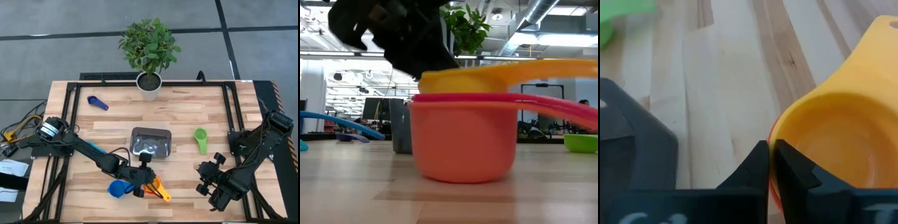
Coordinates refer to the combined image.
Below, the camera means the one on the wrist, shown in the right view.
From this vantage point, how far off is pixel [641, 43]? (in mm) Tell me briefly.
Pixel [641, 43] lies at roughly 276 mm from the camera.
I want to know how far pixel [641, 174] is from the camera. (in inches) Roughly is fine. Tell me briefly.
The depth of pixel [641, 174] is 6 in.
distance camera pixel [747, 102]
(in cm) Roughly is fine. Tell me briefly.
From the viewpoint of this photo, pixel [747, 102] is 20 cm away.
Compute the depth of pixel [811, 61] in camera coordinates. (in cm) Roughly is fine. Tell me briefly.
Pixel [811, 61] has a depth from the camera of 20 cm.
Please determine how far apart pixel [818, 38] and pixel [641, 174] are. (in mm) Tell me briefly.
Measured in 3D, the distance from pixel [818, 38] to pixel [641, 174] is 209 mm.
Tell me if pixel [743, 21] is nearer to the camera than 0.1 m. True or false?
False.
